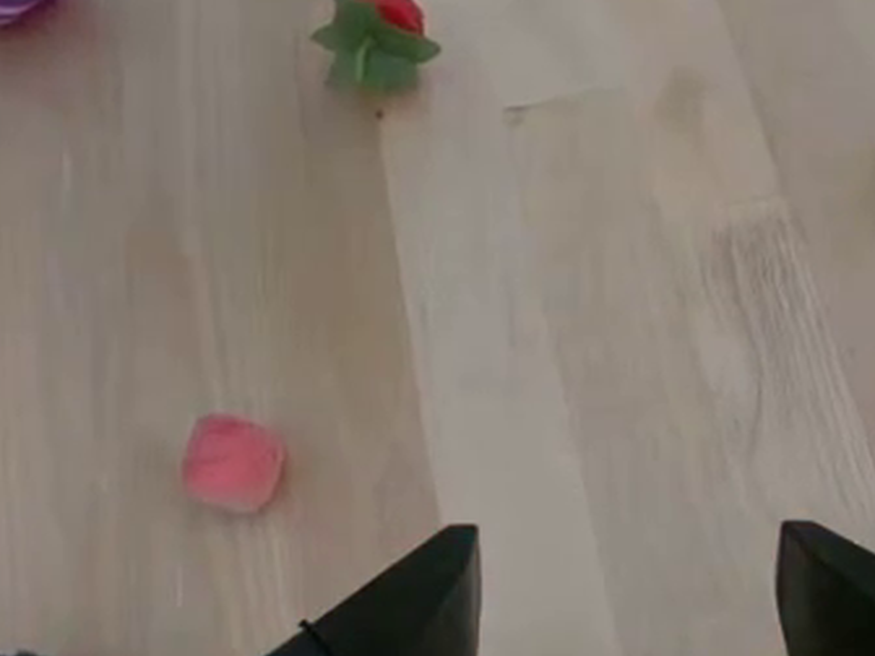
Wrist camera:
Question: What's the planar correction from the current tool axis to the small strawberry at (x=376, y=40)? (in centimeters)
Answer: Go 7.1 centimeters to the left and 7.5 centimeters up.

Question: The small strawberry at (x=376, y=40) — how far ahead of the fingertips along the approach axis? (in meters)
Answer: 0.229 meters from the fingertips.

